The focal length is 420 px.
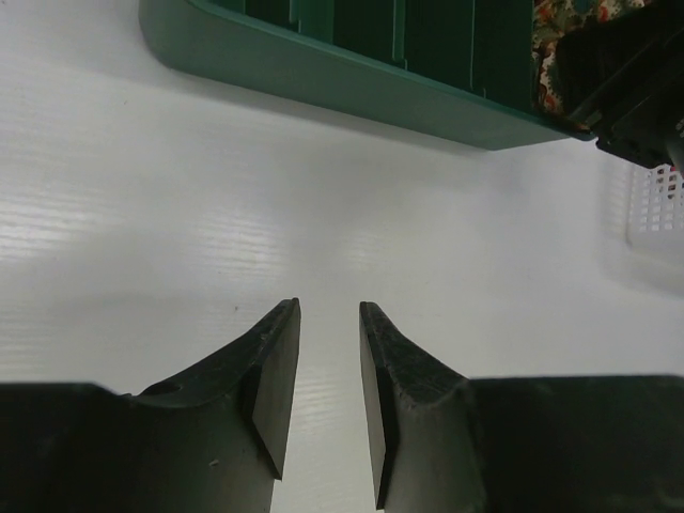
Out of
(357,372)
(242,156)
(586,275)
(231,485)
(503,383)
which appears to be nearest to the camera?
(503,383)

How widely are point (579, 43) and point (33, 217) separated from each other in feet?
1.03

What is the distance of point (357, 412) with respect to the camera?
0.943ft

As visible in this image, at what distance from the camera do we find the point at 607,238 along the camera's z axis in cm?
46.3

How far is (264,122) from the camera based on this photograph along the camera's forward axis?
9.90 inches

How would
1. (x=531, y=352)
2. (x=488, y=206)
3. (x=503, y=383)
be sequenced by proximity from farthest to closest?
(x=531, y=352) → (x=488, y=206) → (x=503, y=383)

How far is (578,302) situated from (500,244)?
0.454 feet

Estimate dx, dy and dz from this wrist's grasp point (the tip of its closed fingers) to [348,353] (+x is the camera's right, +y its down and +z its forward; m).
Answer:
(0.009, 0.045, 0.134)

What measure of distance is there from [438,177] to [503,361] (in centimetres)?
17.3

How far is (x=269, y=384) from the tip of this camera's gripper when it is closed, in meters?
0.06

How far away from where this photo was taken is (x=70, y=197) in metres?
0.20

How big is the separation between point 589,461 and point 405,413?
0.056ft

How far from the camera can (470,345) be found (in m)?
0.35

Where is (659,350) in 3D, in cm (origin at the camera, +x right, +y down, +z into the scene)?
(40.7, 11.3, 53.4)

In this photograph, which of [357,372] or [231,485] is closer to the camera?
[231,485]

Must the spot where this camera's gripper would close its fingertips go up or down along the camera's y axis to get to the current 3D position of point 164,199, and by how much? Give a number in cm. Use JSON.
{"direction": "up", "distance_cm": 5.0}

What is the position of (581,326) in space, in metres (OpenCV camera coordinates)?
(0.249, 0.067, 0.436)

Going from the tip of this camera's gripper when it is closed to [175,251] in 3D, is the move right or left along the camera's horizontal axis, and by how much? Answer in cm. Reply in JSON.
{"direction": "left", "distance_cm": 8.5}

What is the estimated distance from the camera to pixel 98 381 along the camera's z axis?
20.6cm

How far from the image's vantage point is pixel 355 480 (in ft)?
0.94

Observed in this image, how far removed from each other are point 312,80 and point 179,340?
15.7cm

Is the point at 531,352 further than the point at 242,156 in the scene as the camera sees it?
Yes

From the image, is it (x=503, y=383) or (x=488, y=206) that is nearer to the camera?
(x=503, y=383)

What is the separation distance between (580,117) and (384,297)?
0.534ft

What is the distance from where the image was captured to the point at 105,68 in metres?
0.21

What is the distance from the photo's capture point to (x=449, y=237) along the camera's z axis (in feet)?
1.09

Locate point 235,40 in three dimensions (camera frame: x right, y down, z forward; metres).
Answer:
(-0.046, -0.095, 0.176)
